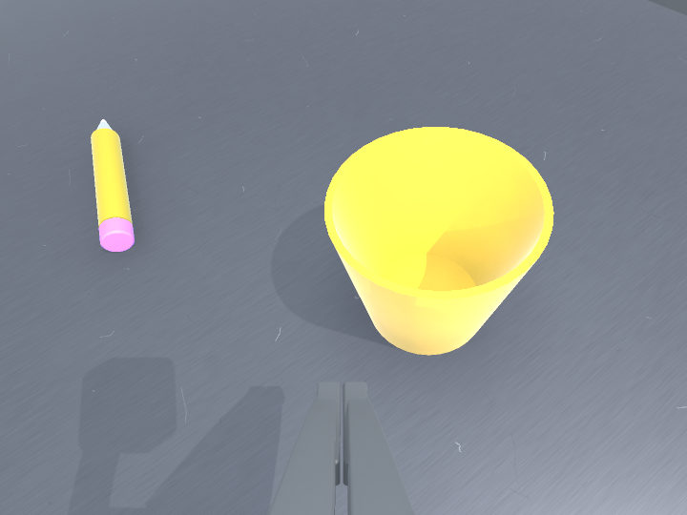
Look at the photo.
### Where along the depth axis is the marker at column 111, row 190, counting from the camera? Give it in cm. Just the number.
27.9

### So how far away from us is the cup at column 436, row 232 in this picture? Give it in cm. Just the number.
23.4

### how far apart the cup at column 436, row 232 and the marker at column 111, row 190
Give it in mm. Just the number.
195

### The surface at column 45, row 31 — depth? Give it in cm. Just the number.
43.5

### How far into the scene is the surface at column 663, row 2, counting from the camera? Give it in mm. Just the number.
533

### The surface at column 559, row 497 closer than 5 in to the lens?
No

